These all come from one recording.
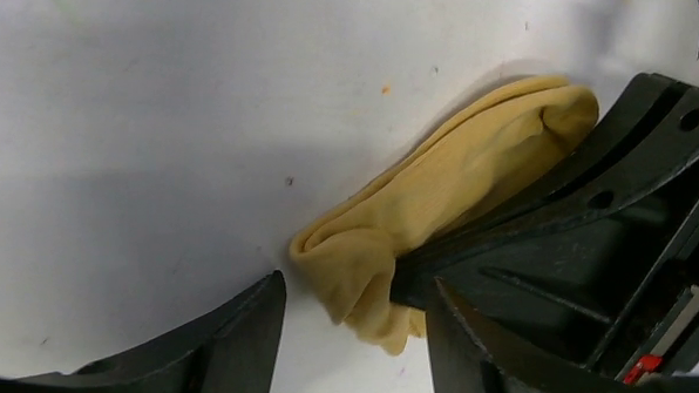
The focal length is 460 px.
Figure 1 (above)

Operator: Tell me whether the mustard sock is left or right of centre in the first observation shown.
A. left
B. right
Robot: B
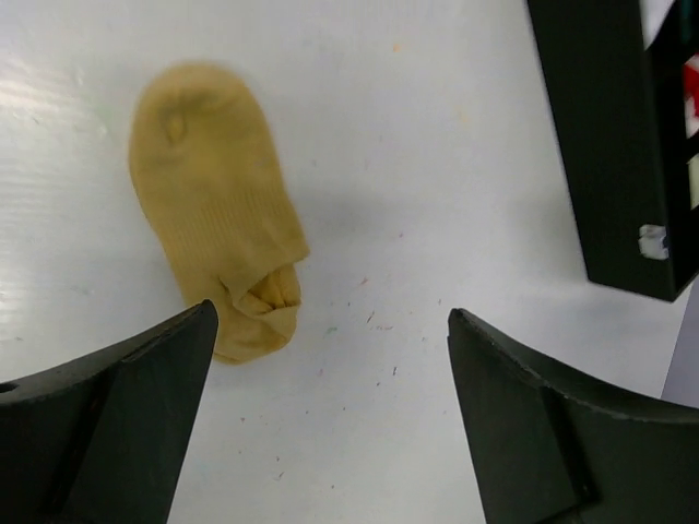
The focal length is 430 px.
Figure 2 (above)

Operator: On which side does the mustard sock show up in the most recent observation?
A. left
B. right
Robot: A
